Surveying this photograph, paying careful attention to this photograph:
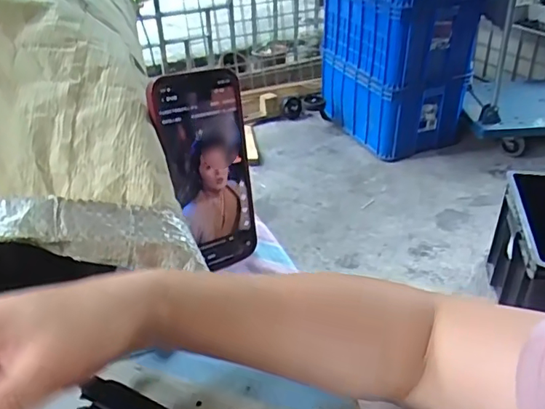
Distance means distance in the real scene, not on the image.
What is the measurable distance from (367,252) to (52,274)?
145.5cm

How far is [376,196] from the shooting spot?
2.051 meters

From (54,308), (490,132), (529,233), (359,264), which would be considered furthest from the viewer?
(490,132)

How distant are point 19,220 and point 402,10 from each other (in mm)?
1914

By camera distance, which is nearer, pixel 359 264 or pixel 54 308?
pixel 54 308

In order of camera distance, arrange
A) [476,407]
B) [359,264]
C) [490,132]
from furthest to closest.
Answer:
[490,132] → [359,264] → [476,407]

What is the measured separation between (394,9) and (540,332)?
1.898 m

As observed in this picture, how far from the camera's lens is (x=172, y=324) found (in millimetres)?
277

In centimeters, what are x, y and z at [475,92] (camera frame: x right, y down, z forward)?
(93.1, -51.6, 241.1)

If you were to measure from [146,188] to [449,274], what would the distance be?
1472mm

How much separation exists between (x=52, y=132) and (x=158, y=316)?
18.7 centimetres

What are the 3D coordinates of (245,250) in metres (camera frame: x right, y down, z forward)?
(-0.024, 0.041, 0.463)

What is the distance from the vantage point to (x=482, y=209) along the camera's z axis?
1.966m

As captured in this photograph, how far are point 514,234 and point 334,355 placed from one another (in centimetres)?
118.3

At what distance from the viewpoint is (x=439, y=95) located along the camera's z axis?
2.284 m

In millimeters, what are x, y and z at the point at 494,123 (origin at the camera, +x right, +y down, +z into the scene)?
(966, -353, 2287)

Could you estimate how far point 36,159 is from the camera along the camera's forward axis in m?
0.377

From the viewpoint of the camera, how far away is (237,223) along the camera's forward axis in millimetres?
449

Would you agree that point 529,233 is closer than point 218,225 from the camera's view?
No

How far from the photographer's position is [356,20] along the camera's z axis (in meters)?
2.140

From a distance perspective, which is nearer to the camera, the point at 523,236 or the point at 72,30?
the point at 72,30

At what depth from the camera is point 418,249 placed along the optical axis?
177.2 cm

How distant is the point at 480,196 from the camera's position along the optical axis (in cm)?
207.1
